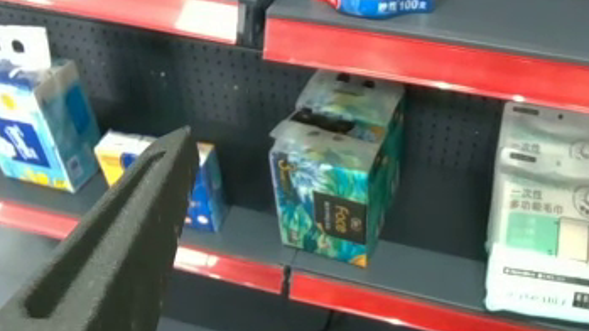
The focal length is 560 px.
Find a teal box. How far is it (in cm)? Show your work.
Position in the image: (27, 105)
Edge pixels: (11, 63), (58, 188)
Apparent size = sqrt((58 - 11)^2 + (188 - 63)^2) = 134 px
Real size: about 18.9 cm
Depth = focal length * real size / apparent size = 560 * 18.9 / 134 = 79.0 cm
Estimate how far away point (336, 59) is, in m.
0.519
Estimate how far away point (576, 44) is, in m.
0.497
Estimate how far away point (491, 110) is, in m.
0.858
